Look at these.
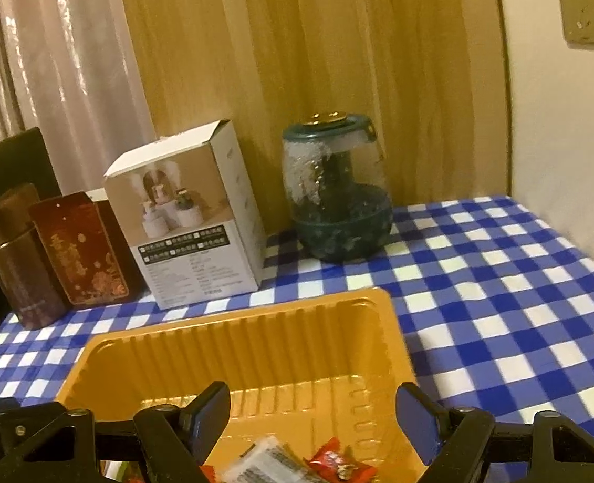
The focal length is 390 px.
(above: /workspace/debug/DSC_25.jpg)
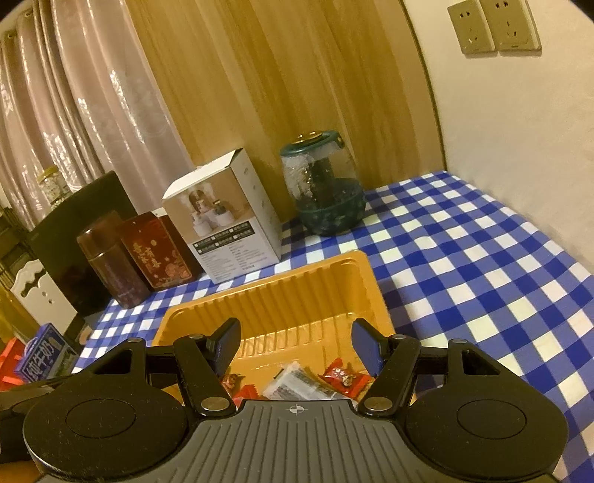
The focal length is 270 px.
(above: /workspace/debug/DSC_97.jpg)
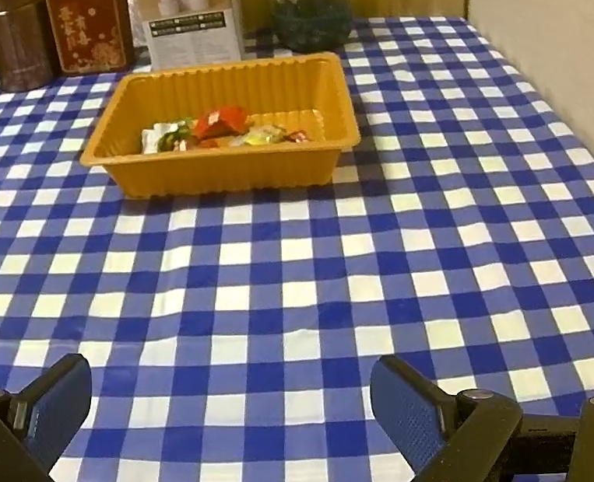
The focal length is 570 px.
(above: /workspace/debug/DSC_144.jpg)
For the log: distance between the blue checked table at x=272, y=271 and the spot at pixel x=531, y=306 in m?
0.222
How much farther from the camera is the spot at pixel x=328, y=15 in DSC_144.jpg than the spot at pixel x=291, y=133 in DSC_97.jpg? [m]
0.324
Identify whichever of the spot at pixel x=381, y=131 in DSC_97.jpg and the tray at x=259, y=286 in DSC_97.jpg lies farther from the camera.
spot at pixel x=381, y=131 in DSC_97.jpg
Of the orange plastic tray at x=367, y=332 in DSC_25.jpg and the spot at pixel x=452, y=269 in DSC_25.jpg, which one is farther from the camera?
spot at pixel x=452, y=269 in DSC_25.jpg
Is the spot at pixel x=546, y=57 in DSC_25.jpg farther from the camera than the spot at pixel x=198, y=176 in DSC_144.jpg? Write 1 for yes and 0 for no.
0
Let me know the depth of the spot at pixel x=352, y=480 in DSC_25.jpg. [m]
0.213
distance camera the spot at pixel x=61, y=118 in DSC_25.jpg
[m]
1.276
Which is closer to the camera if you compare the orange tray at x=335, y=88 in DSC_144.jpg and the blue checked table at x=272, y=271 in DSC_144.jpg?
blue checked table
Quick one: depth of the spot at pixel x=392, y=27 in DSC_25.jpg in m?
0.459
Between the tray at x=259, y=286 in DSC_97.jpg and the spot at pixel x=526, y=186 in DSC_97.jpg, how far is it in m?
0.408
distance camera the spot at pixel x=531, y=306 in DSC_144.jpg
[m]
0.450
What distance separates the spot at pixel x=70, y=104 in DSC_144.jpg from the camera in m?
0.775
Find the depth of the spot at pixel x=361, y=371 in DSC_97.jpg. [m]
0.250
